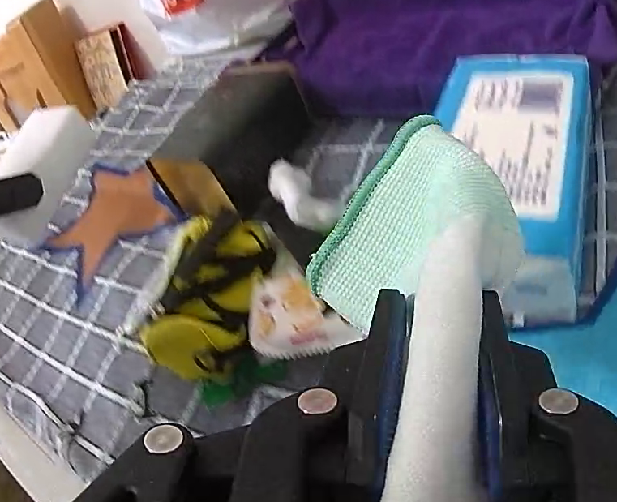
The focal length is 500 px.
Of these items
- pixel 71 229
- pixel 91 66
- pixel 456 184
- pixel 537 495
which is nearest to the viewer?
pixel 537 495

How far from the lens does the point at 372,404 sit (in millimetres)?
80

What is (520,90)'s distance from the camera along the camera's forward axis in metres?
0.26

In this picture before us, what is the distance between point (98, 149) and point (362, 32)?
1.125 feet

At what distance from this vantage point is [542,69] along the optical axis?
0.869 feet

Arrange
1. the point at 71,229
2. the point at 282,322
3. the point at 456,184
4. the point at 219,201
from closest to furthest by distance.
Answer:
the point at 456,184 < the point at 282,322 < the point at 219,201 < the point at 71,229

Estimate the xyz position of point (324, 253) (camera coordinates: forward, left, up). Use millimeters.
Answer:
(165, -5, -1)

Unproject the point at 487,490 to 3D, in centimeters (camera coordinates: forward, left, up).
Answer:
(7.1, -2.6, -4.0)

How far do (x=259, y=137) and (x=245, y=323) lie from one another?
153mm

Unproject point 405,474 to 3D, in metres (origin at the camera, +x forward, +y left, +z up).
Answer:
(0.071, -0.013, -0.035)

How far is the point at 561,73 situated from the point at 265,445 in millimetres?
278

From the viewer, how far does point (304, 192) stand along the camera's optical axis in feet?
1.01

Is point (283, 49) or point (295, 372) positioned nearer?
point (295, 372)

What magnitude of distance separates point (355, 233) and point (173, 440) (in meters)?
0.10

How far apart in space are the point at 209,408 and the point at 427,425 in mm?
228

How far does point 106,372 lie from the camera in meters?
0.33

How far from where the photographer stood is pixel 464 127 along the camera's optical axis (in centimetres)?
25.9

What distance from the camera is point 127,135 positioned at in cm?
55.9

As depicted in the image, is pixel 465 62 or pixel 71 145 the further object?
pixel 465 62

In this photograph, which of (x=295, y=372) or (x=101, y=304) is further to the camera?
(x=101, y=304)

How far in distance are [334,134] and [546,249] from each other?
9.45 inches

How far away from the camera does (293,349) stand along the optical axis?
0.800 ft

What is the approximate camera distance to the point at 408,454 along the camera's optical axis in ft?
0.24
